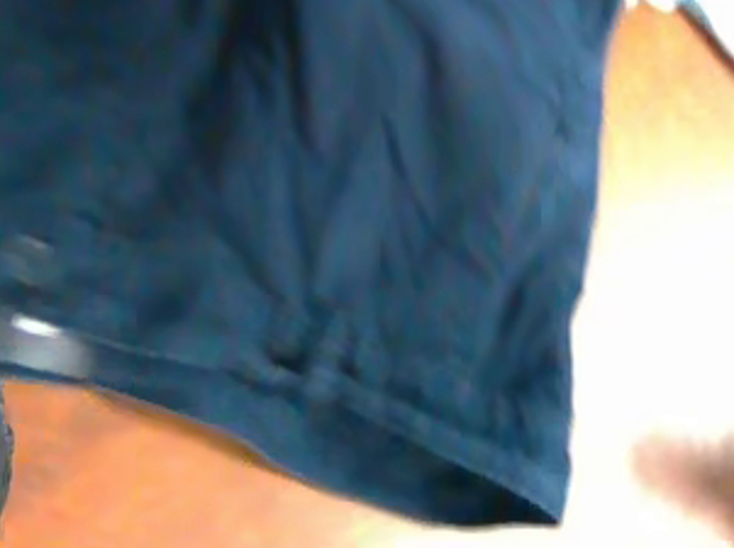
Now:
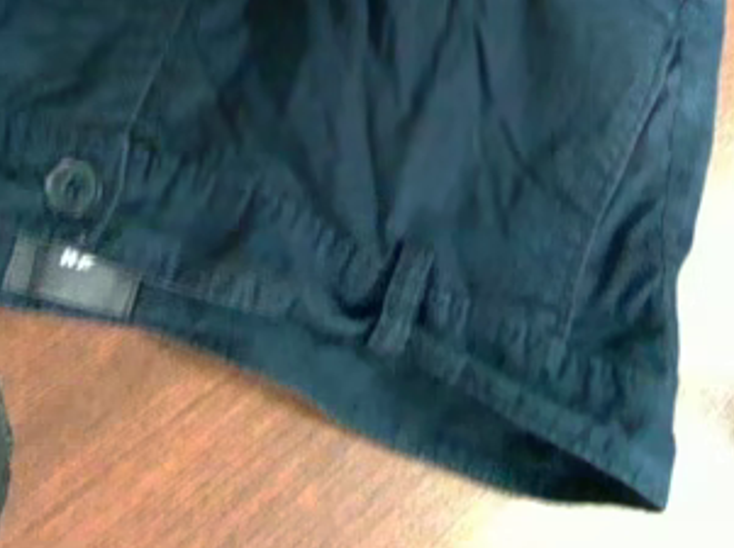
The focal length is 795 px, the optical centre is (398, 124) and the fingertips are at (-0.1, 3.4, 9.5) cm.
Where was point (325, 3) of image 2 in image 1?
[253, 98]
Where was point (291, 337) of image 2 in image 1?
[230, 389]
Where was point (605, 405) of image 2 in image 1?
[508, 433]
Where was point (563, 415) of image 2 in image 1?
[472, 443]
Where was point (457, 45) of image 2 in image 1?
[370, 131]
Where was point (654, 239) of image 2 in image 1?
[549, 292]
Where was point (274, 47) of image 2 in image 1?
[209, 137]
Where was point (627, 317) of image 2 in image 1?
[526, 359]
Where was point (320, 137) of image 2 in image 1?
[252, 215]
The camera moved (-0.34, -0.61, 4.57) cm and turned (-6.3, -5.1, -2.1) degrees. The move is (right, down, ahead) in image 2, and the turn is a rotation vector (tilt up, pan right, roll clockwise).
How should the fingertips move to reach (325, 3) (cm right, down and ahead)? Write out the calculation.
In image 1: (253, 98)
Lens distortion: small
Without the rotation = (253, 98) rotated by (6.3, 5.1, 2.1) degrees = (327, 7)
Disparity in y = 7 - 3 = 4 px, too small to triangulate
Depth ~ 28.8 cm
Right of the camera = (x - centre x) * depth / focal length = (325 - 398) * 28.8 / 795 = -2.6 cm
Down from the camera = (y - centre y) * depth / focal length = (3 - 124) * 28.8 / 795 = -4.4 cm
Offset = (right, down, depth) - fingertips = (-2.6, -4.4, 28.8) - (-0.1, 3.4, 9.5) = (-2.5, -7.8, 19.3) cm
Between the fingers? no
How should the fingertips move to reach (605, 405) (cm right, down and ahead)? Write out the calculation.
In image 1: (508, 433)
Lens distortion: small
Without the rotation = (508, 433) rotated by (6.3, 5.1, 2.1) degrees = (566, 345)
Disparity in y = 345 - 405 = -60 px
Pixels from centre = 345 - 124 = 221 px
Depth = (focal length * move down - pixels from centre * move ahead) / disparity = (795 * (-0.61) - 221 * 4.57) / (-60) = (-484.95 - 1009.97) / (-60) = -1494.92 / (-60) = 24.9 cm
Right of the camera = (x - centre x) * depth / focal length = (605 - 398) * 24.9 / 795 = 6.5 cm
Down from the camera = (y - centre y) * depth / focal length = (405 - 124) * 24.9 / 795 = 8.8 cm
Offset = (right, down, depth) - fingertips = (6.5, 8.8, 24.9) - (-0.1, 3.4, 9.5) = (6.6, 5.4, 15.4) cm
Between the fingers? no
